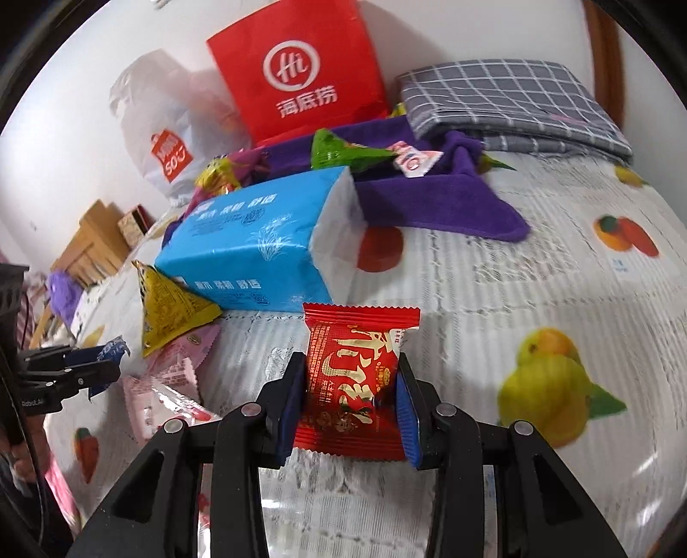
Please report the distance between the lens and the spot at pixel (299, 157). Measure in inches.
It's 14.2 in away.
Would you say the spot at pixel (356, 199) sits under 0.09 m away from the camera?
No
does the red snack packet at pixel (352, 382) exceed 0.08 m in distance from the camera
Yes
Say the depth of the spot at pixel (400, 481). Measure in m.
Estimated at 0.088 m.
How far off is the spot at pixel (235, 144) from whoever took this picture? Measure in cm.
Estimated at 38.4 cm.
